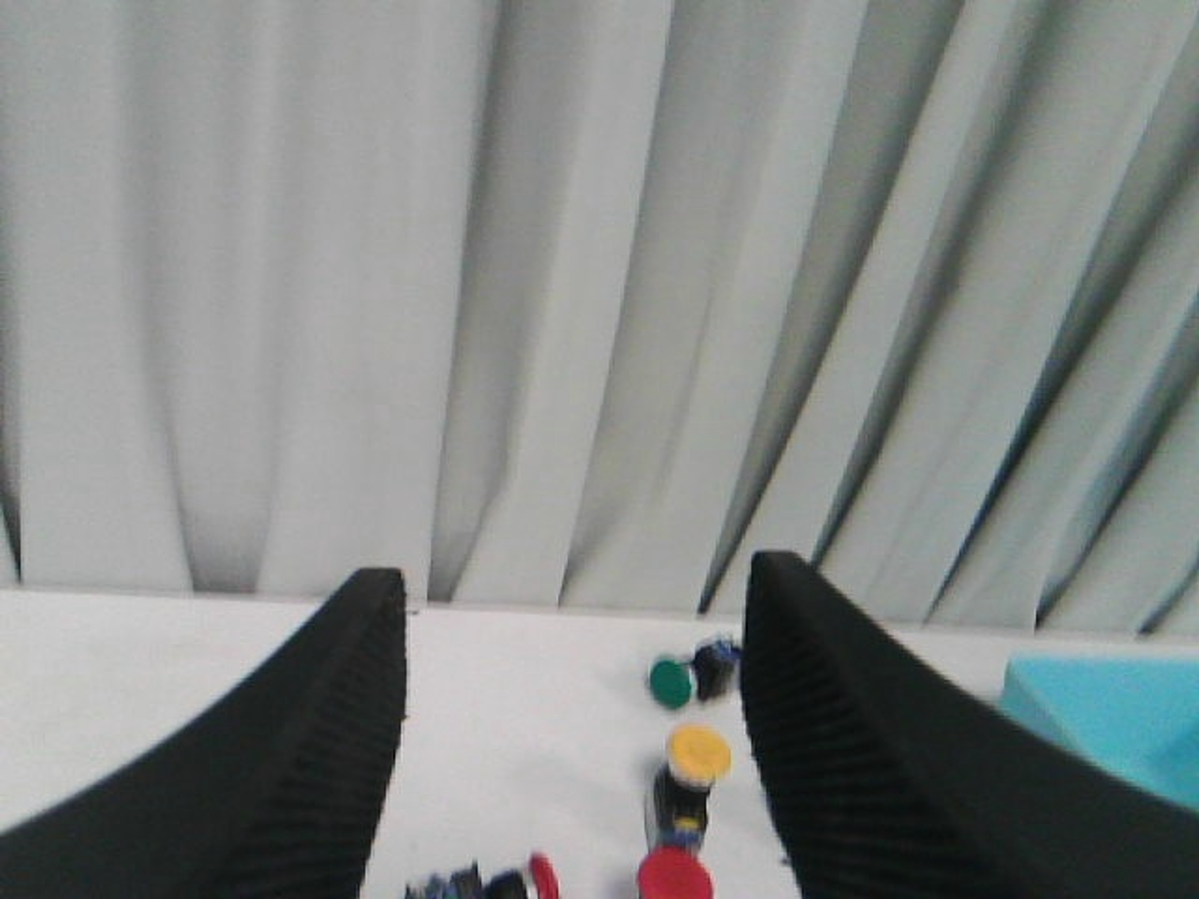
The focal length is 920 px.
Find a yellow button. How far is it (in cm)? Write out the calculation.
Position in the image: (701, 757)
Opposite edges: (669, 754), (731, 754)
Size in the image = 731 - 669 = 62 px
Real size ≈ 3.7 cm
Distance from the camera = focal length * real size / size in the image = 920 * 3.7 / 62 = 54.9 cm
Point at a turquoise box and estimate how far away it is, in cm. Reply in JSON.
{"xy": [1121, 712], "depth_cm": 63.0}
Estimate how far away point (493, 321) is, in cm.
59.1
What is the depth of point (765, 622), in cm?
11.3
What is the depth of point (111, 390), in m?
0.55
